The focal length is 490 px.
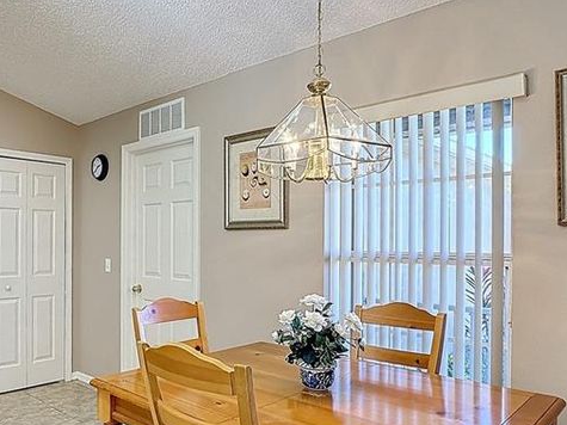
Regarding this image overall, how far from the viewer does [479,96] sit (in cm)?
237

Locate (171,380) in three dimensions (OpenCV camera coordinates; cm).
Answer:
(-32, 47, 130)

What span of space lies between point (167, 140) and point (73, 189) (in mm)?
1396

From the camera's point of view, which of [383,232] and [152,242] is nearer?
[383,232]

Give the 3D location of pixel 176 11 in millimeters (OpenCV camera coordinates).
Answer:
(-624, -1126, 2732)

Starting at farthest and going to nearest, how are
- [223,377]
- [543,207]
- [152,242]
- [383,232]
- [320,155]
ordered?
[152,242]
[383,232]
[543,207]
[320,155]
[223,377]

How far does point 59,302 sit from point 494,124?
3802mm

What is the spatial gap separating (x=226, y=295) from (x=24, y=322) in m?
2.08

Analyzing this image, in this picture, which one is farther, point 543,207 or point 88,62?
point 88,62

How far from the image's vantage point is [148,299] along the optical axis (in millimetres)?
3868

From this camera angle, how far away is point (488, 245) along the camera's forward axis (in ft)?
7.75

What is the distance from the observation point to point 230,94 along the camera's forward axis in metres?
3.31

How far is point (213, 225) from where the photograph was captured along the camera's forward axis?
11.1 feet

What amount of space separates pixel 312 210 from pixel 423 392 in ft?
4.34

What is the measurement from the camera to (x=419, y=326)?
2.22 meters

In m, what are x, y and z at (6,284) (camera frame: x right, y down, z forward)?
(-2.41, 0.63, 3.87)

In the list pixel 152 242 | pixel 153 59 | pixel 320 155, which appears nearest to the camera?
pixel 320 155

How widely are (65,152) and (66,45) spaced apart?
1.44 metres

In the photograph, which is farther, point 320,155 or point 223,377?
point 320,155

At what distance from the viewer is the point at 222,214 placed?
10.9 ft

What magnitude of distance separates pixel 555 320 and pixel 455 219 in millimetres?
580

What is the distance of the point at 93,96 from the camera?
12.6ft

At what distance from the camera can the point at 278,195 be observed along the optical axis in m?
3.03
